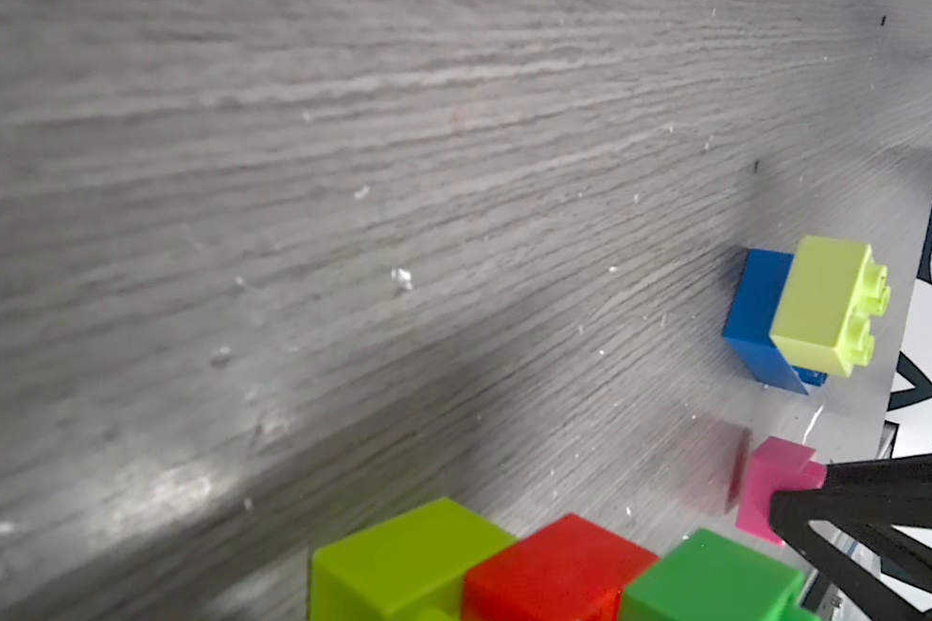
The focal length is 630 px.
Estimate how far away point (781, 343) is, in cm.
20.2
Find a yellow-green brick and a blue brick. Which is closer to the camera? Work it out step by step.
Yellow-green brick: pixel (836, 291), depth ~ 19.2 cm
Blue brick: pixel (767, 267), depth ~ 21.3 cm
Compare the depths: 19.2 < 21.3
Answer: yellow-green brick
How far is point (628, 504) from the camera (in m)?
0.19
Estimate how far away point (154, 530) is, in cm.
8.1
